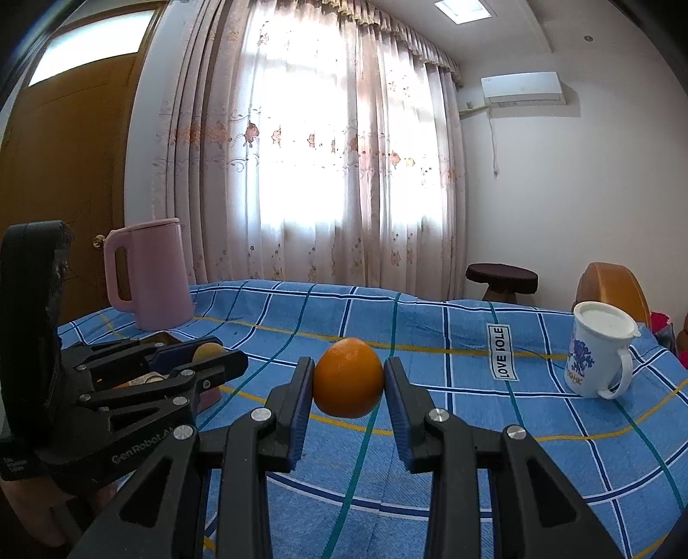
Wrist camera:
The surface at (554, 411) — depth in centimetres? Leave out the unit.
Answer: 20.1
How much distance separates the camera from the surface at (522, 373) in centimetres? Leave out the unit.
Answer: 28.0
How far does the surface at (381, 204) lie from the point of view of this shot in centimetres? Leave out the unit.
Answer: 157.0
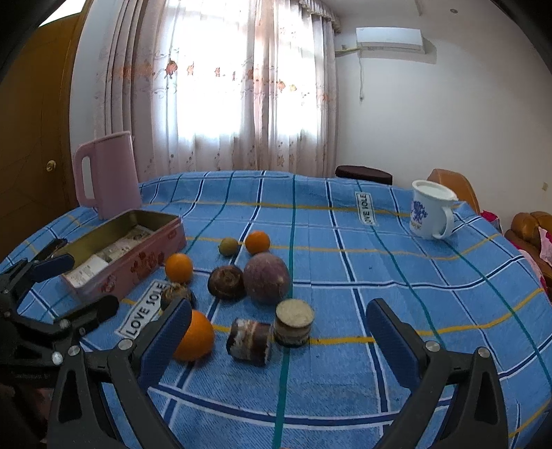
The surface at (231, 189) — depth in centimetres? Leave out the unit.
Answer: 49.5
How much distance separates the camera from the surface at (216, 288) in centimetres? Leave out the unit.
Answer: 20.3
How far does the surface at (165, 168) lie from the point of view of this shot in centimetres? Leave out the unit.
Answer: 107.4
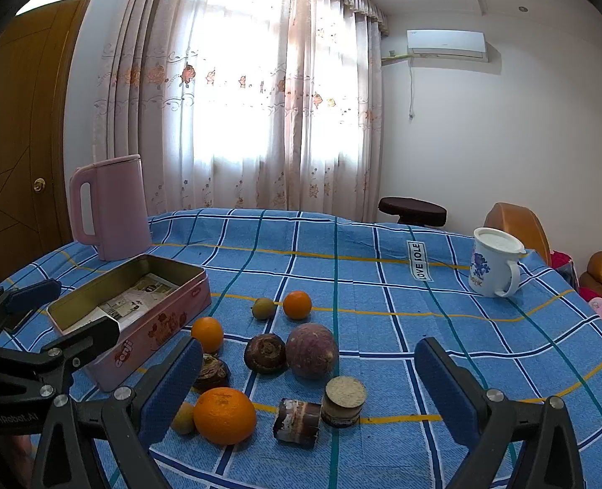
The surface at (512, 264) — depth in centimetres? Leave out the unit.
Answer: 30.0
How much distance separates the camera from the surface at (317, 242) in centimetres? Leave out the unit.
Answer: 48.3
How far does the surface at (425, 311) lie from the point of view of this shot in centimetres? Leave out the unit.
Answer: 31.0
